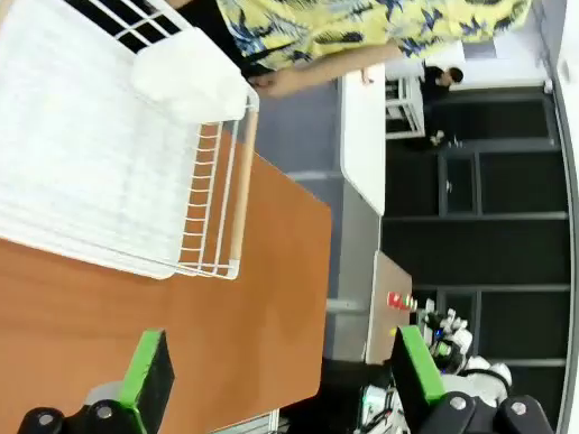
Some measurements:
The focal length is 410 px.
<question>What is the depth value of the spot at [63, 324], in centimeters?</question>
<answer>That's 44.6 cm.</answer>
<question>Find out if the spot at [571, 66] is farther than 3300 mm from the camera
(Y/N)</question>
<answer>Y</answer>
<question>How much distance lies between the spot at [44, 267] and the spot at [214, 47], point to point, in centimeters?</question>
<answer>That's roughly 37.0 cm.</answer>
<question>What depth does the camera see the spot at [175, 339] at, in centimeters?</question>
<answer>I'd estimate 63.5 cm.</answer>
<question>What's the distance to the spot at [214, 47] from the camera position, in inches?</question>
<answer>Somewhere near 20.9 in.</answer>
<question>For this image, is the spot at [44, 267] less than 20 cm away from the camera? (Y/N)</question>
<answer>N</answer>
